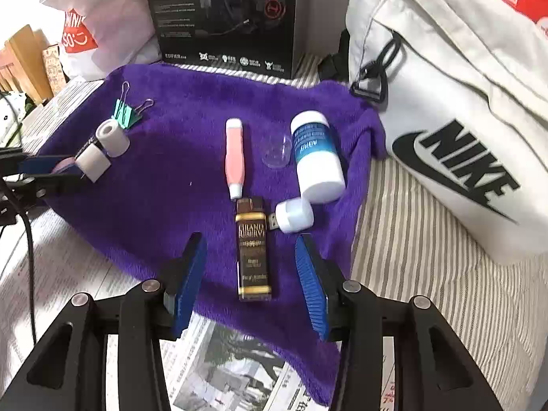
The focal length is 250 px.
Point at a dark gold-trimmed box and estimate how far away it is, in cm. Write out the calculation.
Location: (253, 252)
Opposite edges: (237, 250), (267, 248)
Apparent size = √((267 − 237)² + (250 − 248)²) = 30 px
Real size ≈ 2.2 cm
Depth = focal length × real size / apparent size = 250 × 2.2 / 30 = 18.3 cm
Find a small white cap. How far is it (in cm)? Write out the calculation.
Location: (294, 215)
Opposite edges: (275, 220), (313, 210)
Apparent size = √((313 − 275)² + (220 − 210)²) = 39 px
Real size ≈ 2.8 cm
Depth = focal length × real size / apparent size = 250 × 2.8 / 39 = 17.9 cm
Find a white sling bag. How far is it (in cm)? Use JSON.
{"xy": [457, 121], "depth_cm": 13.1}
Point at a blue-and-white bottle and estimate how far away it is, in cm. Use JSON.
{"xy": [316, 155], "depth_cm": 18.1}
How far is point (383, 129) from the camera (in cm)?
19.8
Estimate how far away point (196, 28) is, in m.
0.28
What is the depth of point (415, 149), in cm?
17.8
